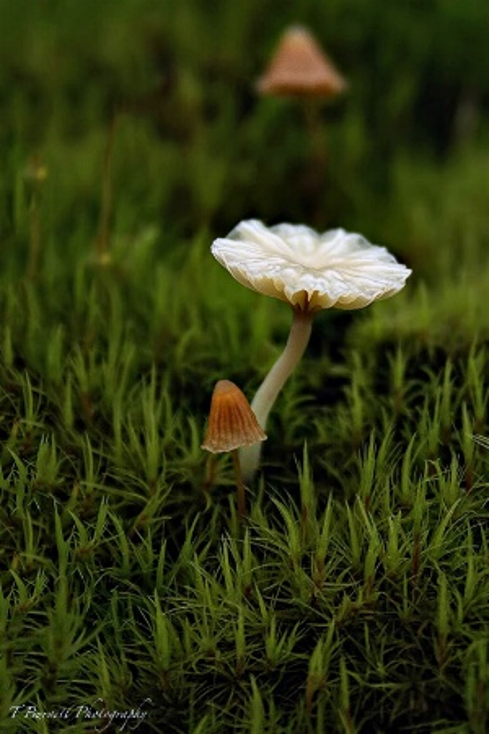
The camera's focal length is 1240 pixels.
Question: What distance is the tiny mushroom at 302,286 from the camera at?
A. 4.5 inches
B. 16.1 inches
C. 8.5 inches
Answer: A. 4.5 inches

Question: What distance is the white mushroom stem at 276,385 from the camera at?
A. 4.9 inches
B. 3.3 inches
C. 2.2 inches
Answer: A. 4.9 inches

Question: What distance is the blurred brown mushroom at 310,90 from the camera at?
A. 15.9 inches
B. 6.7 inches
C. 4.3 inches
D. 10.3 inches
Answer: B. 6.7 inches

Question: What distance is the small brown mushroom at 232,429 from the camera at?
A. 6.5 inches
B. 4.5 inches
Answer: B. 4.5 inches

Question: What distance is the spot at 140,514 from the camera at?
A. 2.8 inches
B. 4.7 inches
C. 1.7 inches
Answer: B. 4.7 inches

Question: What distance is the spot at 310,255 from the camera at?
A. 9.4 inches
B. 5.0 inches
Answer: B. 5.0 inches

